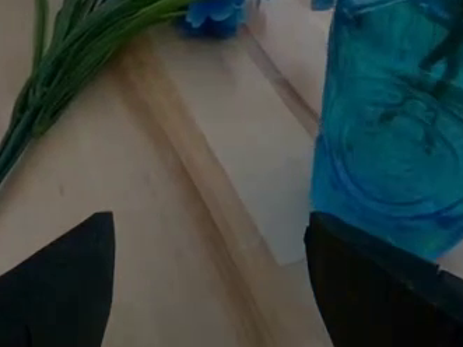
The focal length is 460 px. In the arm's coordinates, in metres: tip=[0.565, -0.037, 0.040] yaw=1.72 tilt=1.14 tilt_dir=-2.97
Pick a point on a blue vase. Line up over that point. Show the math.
Blue vase: at (448, 109)
Spot straight below the gripper: (213, 314)
Error right in the picture ≈ 0.057 m
Error up in the picture ≈ 0.021 m
Picture right, in the arm's axes = (cos(yaw), sin(yaw)) = (cos(1.72), sin(1.72)) = (-0.149, 0.989)
Picture up, in the arm's axes = (-sin(yaw), cos(yaw)) = (-0.989, -0.149)
Move = error right × picture right + error up × picture up = 0.057 × (-0.149, 0.989) + 0.021 × (-0.989, -0.149) = (-0.029, 0.053) m
Goal = tip + move = (0.565, -0.037) + (-0.029, 0.053) = (0.536, 0.016) m
Distance to move = √((-0.029)² + 0.053²) = 0.060 m
Lined up to begin with (within 0.02 m)? 0.060 ≥ 0.02, so no
